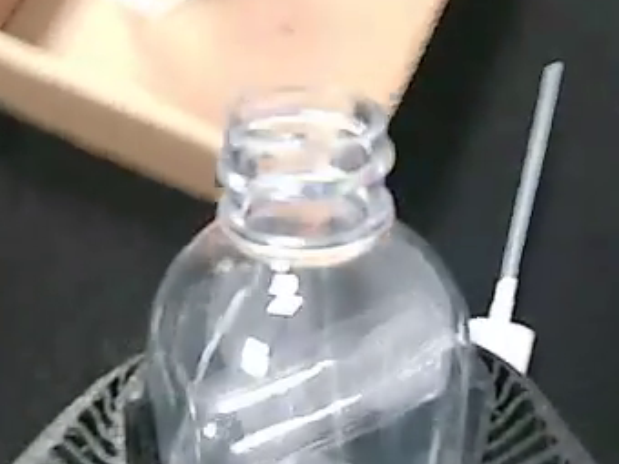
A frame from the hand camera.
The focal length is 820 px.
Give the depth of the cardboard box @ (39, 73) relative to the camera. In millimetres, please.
The camera is separated from the cardboard box @ (39, 73) by 270 mm.
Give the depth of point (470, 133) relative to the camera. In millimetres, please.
The camera is separated from point (470, 133) by 320 mm.
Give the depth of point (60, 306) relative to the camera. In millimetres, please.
The camera is separated from point (60, 306) by 297 mm.
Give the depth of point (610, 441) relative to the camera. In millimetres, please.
The camera is separated from point (610, 441) by 282 mm.
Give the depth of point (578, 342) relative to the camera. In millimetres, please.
The camera is separated from point (578, 342) by 293 mm.
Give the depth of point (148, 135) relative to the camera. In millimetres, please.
The camera is separated from point (148, 135) by 274 mm.
